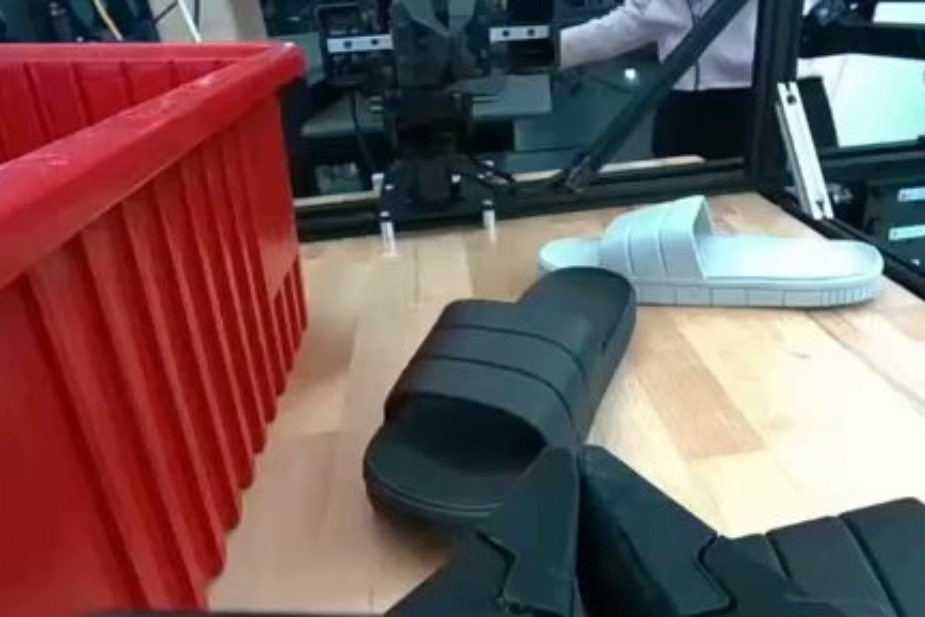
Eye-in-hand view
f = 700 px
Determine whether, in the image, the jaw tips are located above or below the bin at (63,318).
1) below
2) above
1

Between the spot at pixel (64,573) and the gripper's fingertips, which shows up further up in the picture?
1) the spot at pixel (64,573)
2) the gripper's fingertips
2

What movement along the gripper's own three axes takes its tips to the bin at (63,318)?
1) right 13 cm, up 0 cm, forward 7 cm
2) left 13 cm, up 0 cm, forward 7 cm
2

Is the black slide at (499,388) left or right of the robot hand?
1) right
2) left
2

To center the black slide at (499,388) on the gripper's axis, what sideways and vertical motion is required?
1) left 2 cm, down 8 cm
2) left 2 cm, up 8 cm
1

